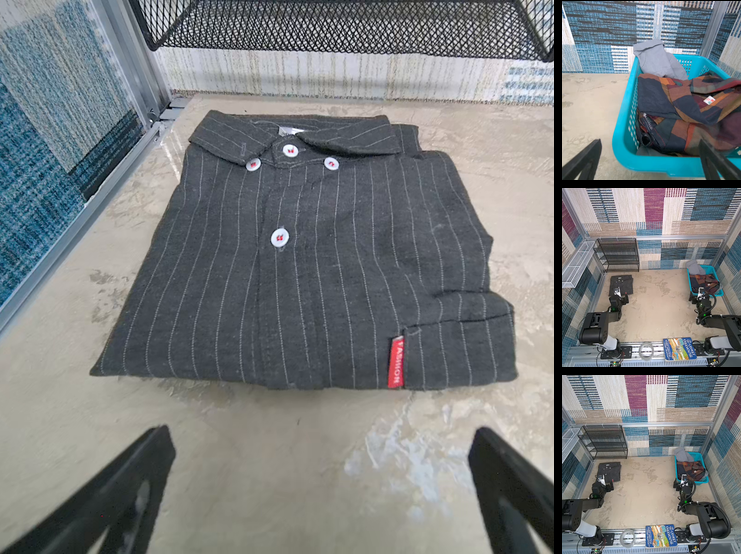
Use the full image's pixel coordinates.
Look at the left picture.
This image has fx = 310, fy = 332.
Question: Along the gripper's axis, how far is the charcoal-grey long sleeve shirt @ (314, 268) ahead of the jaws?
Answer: 0.09 metres

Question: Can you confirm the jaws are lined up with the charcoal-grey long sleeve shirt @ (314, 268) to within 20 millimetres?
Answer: yes

